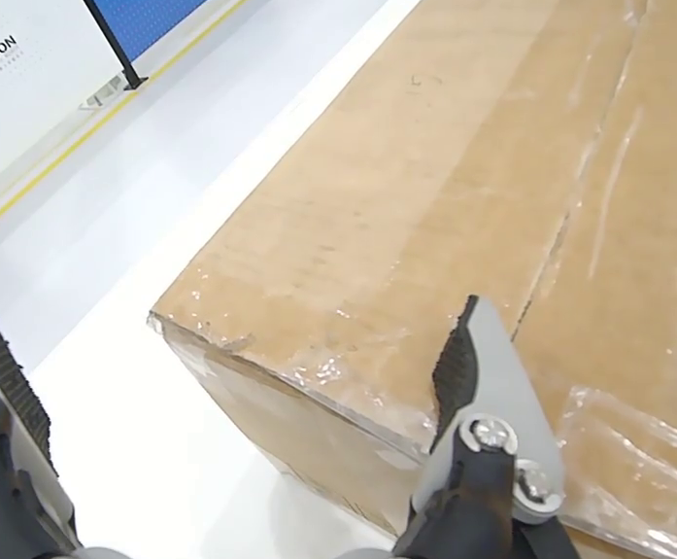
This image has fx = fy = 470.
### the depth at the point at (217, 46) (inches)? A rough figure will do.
114

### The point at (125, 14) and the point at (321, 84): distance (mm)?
2816

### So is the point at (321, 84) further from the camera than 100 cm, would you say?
no

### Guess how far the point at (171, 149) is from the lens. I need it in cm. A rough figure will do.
217

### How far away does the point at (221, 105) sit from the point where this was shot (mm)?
2315

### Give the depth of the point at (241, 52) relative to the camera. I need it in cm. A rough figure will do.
271

